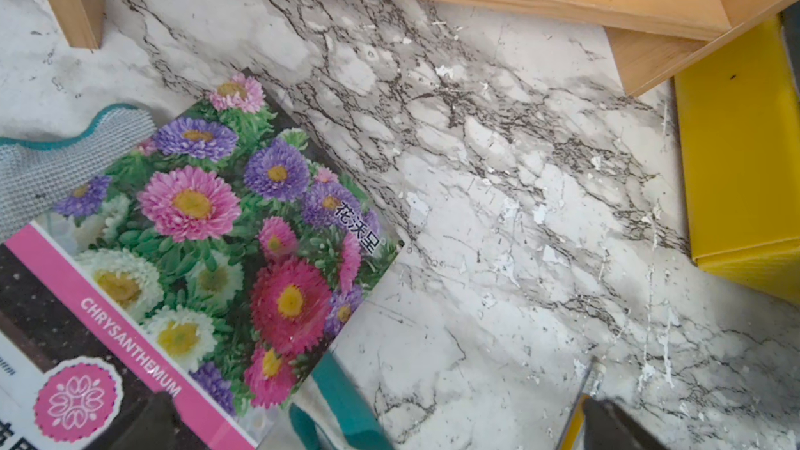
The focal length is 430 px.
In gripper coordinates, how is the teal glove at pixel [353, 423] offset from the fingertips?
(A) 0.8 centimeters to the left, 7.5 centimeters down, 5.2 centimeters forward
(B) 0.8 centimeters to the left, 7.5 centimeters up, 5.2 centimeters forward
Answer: (A) 0.8 centimeters to the left, 7.5 centimeters down, 5.2 centimeters forward
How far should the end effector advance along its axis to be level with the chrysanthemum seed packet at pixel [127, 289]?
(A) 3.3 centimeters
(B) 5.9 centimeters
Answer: (B) 5.9 centimeters
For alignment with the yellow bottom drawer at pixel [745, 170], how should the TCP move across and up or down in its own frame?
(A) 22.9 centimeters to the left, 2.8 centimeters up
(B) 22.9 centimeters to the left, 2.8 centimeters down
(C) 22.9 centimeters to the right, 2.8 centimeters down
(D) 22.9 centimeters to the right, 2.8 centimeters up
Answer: (C) 22.9 centimeters to the right, 2.8 centimeters down
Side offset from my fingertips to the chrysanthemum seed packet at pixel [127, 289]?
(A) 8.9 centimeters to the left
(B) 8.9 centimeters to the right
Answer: (A) 8.9 centimeters to the left
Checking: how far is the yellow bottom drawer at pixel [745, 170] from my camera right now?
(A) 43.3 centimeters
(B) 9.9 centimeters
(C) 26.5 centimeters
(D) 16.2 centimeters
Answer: (C) 26.5 centimeters
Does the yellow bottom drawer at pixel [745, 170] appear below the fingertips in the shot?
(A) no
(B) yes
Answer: (A) no
